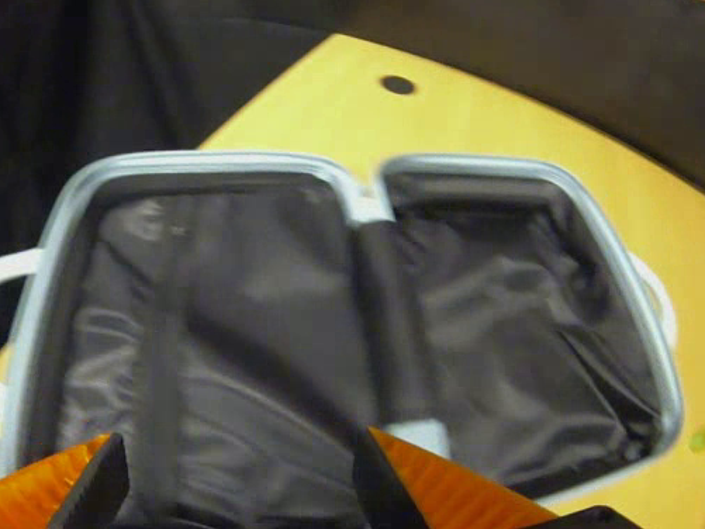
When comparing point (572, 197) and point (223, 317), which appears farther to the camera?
point (572, 197)

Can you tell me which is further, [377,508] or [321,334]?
[321,334]

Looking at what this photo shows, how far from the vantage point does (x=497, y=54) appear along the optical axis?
59.9 cm

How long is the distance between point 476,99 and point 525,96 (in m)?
0.103

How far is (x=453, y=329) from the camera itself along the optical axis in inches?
14.17

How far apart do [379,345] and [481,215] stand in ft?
0.696

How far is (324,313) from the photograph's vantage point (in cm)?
29.6

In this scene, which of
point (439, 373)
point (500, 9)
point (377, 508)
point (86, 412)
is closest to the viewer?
point (377, 508)

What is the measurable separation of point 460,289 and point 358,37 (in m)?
0.526

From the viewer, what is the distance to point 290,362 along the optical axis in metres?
0.274

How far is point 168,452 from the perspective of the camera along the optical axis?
0.231 meters

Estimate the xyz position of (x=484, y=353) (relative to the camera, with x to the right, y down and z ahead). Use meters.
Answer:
(0.111, 0.081, 0.352)

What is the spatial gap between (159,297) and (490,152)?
0.446 m

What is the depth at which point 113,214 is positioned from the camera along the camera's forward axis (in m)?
0.310

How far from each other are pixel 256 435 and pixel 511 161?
344 millimetres

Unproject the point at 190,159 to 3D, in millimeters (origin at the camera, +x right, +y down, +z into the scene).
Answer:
(-127, -97, 336)

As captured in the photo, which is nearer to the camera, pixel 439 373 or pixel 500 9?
pixel 439 373

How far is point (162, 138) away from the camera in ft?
2.844

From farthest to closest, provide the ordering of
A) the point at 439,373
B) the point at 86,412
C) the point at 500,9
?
the point at 500,9
the point at 439,373
the point at 86,412

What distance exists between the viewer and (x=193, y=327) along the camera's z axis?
276mm

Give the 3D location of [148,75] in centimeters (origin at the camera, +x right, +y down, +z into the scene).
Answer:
(-37.6, -42.4, 73.6)

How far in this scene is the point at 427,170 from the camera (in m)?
0.390

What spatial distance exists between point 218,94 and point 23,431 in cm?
80.1
